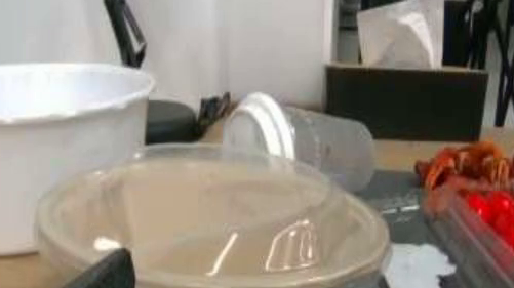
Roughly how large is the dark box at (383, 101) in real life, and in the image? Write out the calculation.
Physical size ≈ 22.0 cm
Opposite edges: (327, 100), (484, 105)
Size in pixels = √((484 - 327)² + (105 - 100)²) = 157 px
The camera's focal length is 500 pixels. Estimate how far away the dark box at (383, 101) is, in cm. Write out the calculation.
Distance from the camera = focal length · physical size / size in pixels = 500 · 22.0 / 157 = 70.1 cm
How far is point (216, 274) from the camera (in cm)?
23.0
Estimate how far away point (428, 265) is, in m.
0.379
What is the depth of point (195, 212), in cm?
33.4
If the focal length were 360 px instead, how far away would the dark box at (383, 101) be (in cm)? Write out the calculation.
Distance from the camera = focal length · physical size / size in pixels = 360 · 22.0 / 157 = 50.4 cm
